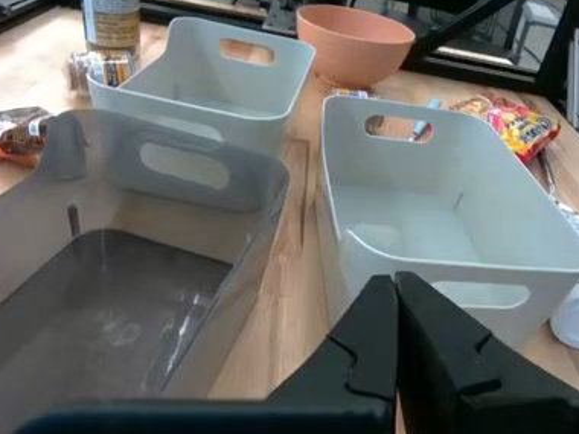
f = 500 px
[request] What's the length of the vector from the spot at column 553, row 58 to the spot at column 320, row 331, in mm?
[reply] 639mm.
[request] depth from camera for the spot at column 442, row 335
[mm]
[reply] 73mm.
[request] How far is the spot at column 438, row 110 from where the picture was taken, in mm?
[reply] 386mm.
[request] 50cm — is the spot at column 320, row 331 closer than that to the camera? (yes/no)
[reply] Yes.
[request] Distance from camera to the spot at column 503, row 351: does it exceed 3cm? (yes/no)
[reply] Yes.
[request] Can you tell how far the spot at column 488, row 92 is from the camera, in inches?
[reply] 28.0in.
